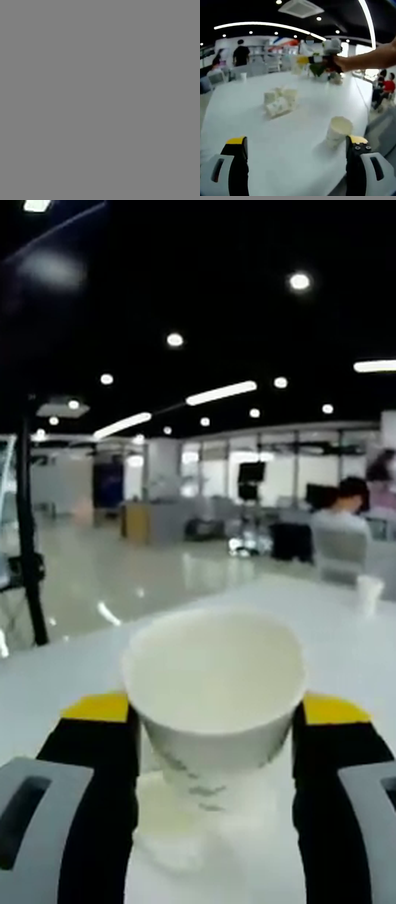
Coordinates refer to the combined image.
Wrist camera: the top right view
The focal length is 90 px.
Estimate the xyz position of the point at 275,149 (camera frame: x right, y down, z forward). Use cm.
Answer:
(-6.3, 14.9, 21.4)

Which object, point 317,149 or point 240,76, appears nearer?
point 317,149

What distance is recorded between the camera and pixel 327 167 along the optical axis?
166mm

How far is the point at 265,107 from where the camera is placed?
15.53 inches

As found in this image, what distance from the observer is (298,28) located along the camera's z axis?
3.615 metres

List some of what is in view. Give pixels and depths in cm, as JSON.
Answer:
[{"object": "table", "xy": [248, 134], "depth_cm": 24.4}]

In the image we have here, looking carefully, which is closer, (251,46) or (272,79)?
(272,79)

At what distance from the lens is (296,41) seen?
5.252 meters

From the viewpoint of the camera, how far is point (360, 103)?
1.655 ft

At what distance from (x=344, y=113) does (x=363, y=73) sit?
378.8 centimetres

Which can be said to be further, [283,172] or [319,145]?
[319,145]

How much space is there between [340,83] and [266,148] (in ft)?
3.029

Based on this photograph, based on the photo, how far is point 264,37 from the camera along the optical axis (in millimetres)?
3944

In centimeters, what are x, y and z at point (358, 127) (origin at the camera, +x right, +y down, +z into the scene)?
(27.3, 12.8, 30.2)

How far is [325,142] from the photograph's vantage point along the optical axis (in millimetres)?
248

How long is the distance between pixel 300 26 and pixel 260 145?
5287 mm

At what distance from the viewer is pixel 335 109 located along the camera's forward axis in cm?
42.4

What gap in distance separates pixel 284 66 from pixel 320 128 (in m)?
2.831
